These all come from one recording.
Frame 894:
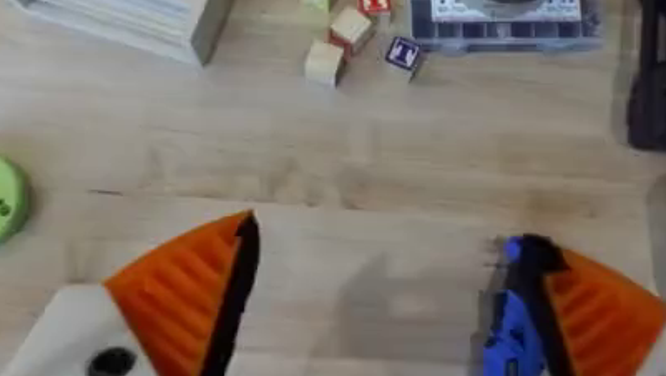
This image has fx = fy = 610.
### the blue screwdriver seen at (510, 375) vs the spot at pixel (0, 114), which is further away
the spot at pixel (0, 114)

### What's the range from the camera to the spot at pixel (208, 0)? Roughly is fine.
0.57 meters

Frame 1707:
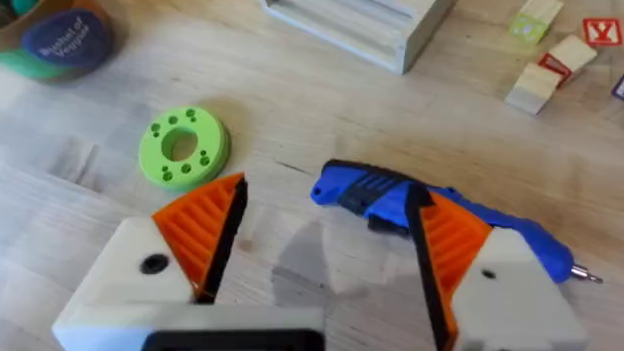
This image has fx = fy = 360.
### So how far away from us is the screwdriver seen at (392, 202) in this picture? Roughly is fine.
0.29 meters

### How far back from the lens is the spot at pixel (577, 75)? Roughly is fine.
0.34 meters

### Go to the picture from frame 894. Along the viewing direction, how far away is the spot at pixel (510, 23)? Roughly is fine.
0.58 meters

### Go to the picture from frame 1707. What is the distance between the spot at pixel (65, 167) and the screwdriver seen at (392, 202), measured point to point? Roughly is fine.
0.34 meters

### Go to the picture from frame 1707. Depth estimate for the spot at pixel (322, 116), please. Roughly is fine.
0.37 meters

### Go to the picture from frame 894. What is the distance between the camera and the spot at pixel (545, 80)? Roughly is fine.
0.60 meters

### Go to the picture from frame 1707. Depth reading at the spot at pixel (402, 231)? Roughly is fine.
0.30 meters

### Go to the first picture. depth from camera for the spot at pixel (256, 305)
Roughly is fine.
0.55 meters

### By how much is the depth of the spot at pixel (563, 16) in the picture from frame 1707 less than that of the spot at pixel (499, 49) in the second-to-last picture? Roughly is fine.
0.24 meters

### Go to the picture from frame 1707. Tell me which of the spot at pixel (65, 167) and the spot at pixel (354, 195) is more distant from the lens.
the spot at pixel (65, 167)

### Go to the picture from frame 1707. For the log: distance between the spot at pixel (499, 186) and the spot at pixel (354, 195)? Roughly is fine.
0.13 meters

